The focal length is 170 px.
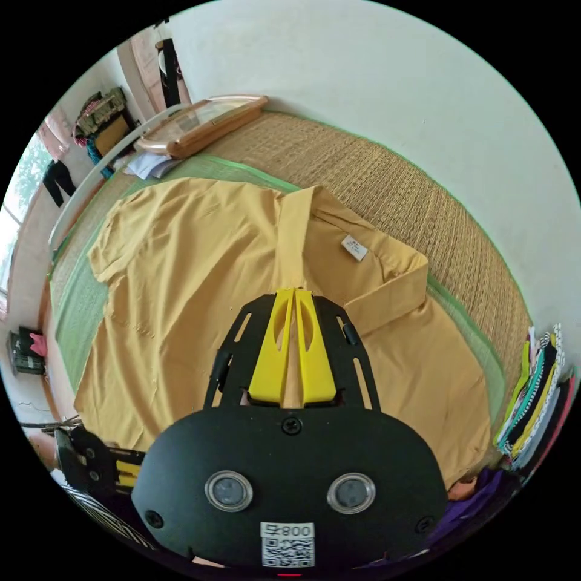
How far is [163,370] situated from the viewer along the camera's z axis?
0.620 feet

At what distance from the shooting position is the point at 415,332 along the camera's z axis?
0.203m

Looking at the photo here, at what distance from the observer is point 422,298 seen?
197 millimetres

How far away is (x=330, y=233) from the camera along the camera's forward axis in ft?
0.786

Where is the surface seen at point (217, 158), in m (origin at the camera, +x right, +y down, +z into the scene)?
(-0.179, -0.324, 0.305)

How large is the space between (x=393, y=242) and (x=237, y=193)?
0.274m

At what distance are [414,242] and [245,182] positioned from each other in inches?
13.08

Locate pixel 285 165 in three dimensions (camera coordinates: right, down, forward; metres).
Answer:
(-0.014, -0.267, 0.292)

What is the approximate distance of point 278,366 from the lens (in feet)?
0.225

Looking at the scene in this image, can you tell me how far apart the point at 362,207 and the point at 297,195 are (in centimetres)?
12.8

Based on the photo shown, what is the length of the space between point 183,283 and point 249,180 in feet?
0.736

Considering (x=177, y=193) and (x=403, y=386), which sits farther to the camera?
(x=177, y=193)

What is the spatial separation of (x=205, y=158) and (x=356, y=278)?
1.475 feet

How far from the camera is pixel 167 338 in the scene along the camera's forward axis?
19.9 cm

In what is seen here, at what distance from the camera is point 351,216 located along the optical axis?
24.5 centimetres

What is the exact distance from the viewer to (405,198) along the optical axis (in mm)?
269

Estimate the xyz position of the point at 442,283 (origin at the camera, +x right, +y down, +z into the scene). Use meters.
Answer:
(0.268, -0.021, 0.234)

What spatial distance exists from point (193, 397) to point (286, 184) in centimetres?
37.6

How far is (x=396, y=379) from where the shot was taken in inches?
7.61

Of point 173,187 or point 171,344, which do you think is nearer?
point 171,344
